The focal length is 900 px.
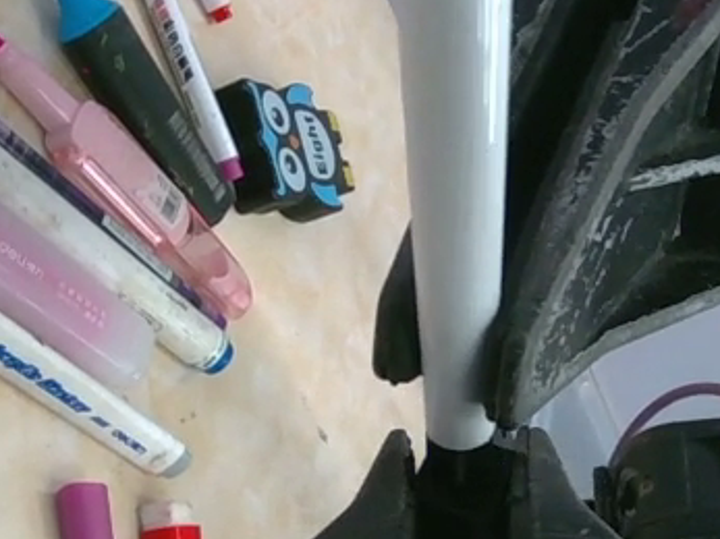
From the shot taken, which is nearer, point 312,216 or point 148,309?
point 148,309

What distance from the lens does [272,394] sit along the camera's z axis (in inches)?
13.30

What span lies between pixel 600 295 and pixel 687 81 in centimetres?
3.7

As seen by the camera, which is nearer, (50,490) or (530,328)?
(530,328)

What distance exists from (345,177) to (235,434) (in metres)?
0.135

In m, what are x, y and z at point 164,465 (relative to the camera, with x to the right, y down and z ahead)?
(-0.056, 0.058, 0.267)

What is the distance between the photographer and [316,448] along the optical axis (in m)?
0.354

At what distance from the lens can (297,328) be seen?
36.6cm

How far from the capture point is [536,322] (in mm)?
104

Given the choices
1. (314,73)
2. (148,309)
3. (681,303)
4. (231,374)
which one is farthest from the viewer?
(314,73)

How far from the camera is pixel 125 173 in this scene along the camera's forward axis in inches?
11.10

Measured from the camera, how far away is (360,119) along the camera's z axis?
47.2 cm

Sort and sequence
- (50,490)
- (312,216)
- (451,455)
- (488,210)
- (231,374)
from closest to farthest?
(488,210) < (451,455) < (50,490) < (231,374) < (312,216)

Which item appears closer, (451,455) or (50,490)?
(451,455)

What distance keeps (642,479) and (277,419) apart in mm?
161

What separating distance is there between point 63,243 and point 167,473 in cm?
7.3

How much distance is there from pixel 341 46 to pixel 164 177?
0.205m

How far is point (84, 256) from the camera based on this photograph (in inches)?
10.12

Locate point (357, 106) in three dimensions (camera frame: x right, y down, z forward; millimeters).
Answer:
(0, -83, 473)

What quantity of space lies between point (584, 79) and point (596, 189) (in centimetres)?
1.5

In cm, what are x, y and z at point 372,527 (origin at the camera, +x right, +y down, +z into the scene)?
(0.1, 2.9, 9.8)

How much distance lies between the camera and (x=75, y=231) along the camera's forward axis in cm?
25.6

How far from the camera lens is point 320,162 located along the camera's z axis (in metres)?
0.382
